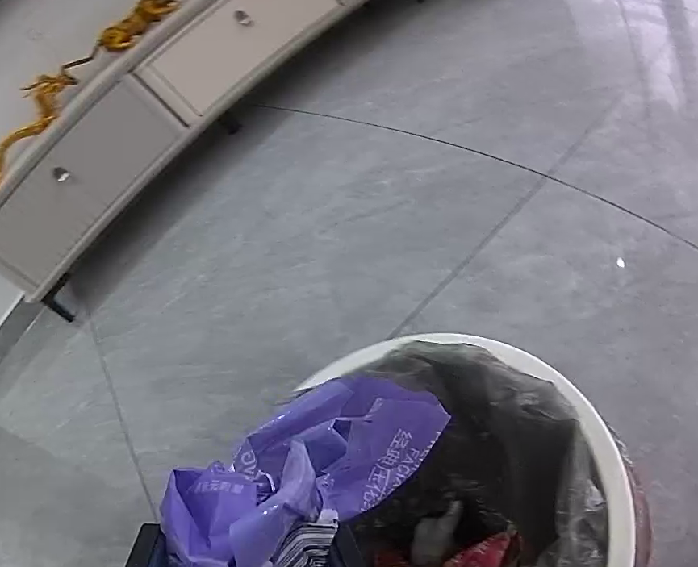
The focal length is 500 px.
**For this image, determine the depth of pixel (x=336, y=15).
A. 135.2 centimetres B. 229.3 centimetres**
A.

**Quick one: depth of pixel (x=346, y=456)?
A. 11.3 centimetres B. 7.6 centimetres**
A.

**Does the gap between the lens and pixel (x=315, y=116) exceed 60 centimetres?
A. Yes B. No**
A.

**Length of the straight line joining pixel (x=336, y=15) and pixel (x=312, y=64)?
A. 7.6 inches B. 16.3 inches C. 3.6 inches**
A.

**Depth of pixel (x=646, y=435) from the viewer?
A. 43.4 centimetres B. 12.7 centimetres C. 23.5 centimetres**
A.

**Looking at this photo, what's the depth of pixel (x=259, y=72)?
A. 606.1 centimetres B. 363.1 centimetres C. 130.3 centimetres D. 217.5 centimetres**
C.

